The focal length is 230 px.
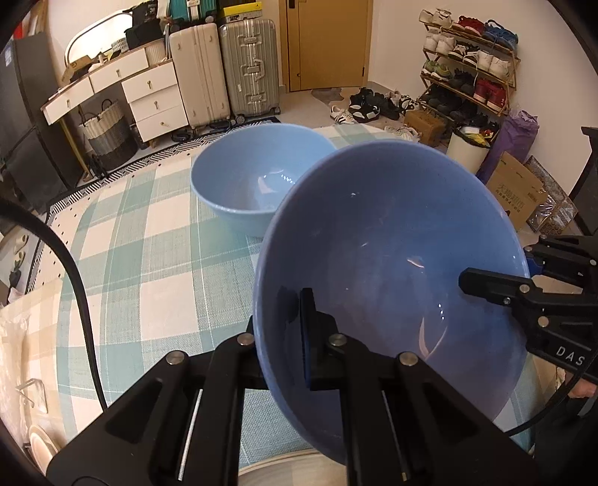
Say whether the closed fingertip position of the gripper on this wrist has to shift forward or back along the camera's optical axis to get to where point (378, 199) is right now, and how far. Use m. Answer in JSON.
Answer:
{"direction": "forward", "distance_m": 0.050}

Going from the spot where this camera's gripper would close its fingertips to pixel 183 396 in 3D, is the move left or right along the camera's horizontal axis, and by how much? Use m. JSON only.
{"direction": "left", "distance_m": 0.039}

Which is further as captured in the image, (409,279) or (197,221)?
(197,221)

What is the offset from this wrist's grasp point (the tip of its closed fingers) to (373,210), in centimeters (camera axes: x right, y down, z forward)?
(6.9, -5.4, 5.3)

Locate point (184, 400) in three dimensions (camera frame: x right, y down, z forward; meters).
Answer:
(-0.039, 0.060, 0.059)

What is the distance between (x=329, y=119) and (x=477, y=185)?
233.4 cm

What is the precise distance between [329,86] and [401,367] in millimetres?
3685

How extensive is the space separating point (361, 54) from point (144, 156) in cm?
333.7

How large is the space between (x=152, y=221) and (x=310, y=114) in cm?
229.7

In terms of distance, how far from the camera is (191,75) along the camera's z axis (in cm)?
158.5

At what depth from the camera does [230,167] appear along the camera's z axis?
1.310 feet

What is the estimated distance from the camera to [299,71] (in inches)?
102.11

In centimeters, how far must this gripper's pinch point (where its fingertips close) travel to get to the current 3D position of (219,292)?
21.1

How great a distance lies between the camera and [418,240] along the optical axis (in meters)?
0.20

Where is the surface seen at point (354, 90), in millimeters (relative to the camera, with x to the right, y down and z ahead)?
(956, -2179, 2917)

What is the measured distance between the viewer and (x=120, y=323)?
26.6cm

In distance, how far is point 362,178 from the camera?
16.5 cm

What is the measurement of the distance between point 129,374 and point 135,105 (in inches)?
89.53

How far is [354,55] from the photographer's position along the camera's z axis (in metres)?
2.62

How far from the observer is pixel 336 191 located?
15.7cm

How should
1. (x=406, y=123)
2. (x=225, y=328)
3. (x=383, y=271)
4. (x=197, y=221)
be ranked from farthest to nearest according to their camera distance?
1. (x=406, y=123)
2. (x=197, y=221)
3. (x=225, y=328)
4. (x=383, y=271)

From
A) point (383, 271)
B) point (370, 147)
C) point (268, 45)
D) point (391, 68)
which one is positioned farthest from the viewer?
point (391, 68)

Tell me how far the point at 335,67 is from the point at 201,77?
209.1cm

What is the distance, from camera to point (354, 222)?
7.11 inches

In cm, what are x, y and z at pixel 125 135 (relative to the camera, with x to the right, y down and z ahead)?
(-173.4, -100.5, 173.5)

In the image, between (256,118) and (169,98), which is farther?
(256,118)

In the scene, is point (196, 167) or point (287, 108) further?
point (287, 108)
